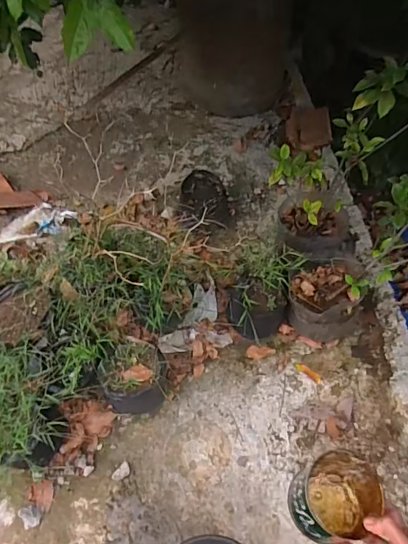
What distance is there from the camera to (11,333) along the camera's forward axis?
1.238 m

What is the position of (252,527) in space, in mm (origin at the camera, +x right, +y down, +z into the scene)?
(132, 700, 1153)

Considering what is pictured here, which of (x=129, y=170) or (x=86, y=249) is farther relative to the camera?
(x=129, y=170)

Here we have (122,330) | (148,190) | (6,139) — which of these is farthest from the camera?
(6,139)

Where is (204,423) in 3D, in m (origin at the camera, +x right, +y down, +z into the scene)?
(0.001, 0.472, 1.313)

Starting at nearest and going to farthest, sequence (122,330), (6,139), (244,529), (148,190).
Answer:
1. (244,529)
2. (122,330)
3. (148,190)
4. (6,139)

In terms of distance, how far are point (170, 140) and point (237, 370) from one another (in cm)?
122.8

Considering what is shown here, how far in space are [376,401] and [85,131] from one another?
182.6 cm

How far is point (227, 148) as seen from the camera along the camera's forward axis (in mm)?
2061

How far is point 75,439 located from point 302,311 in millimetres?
795

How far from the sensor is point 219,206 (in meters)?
1.671

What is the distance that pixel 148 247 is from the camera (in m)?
1.600

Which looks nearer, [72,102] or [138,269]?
[138,269]

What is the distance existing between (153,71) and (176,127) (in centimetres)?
52.0

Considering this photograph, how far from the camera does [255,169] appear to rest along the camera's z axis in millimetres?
1960

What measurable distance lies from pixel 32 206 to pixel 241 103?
1.153 meters

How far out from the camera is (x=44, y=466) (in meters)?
1.229

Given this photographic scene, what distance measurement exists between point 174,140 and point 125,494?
1.574 m

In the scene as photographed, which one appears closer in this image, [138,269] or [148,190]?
[138,269]

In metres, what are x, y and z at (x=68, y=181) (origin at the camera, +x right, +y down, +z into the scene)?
(-0.631, -0.421, 1.959)

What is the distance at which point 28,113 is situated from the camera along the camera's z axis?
87.95 inches

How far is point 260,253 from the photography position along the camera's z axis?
1.626 m

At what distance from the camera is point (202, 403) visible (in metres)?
1.351
